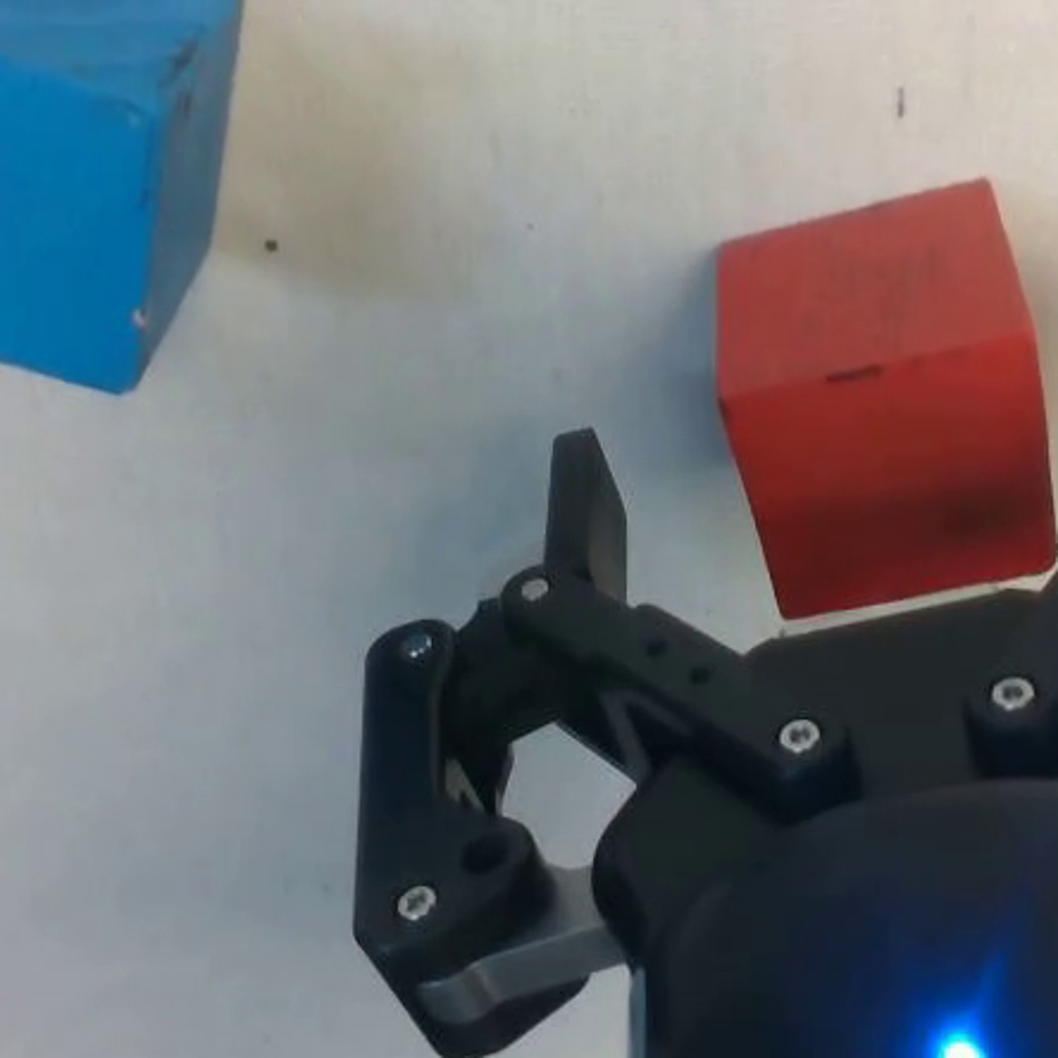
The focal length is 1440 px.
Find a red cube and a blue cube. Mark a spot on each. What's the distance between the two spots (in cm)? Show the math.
Red cube: pixel (878, 389), depth: about 22.1 cm
Blue cube: pixel (58, 182), depth: about 20.2 cm
Difference across the image: about 11.9 cm
Depth difference = 22.1 - 20.2 = 1.9 cm
Distance = sqrt(difference across the image^2 + depth difference^2) = sqrt(11.9^2 + 1.9^2) = 12.1 cm
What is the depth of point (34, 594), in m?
0.32
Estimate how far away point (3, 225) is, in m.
0.21
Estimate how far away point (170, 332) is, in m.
0.28
